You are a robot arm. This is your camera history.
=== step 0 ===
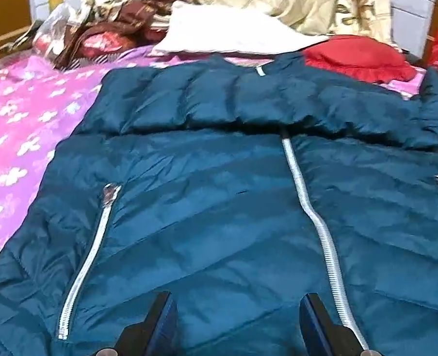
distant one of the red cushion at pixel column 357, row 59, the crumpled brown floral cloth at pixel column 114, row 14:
crumpled brown floral cloth
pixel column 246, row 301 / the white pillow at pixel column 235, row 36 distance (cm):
70.5
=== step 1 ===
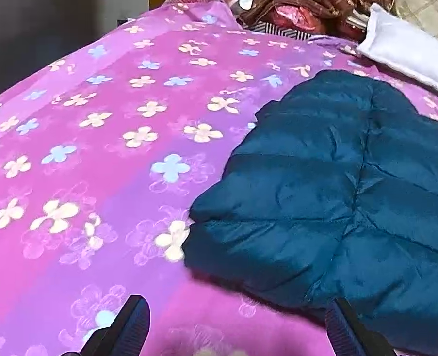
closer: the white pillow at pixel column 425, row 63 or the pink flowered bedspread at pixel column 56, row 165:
pink flowered bedspread
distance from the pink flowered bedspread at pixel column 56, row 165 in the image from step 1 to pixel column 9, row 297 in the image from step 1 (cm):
16.1
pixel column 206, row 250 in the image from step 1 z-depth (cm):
17.7
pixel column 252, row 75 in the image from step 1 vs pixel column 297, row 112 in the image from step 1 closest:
pixel column 297, row 112 in the image from step 1
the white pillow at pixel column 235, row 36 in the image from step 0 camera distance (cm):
71.2
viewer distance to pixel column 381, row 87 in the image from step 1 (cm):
30.7
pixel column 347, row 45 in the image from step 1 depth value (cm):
72.6
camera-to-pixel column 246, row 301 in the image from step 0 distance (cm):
16.3
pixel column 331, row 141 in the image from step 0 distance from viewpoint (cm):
32.8
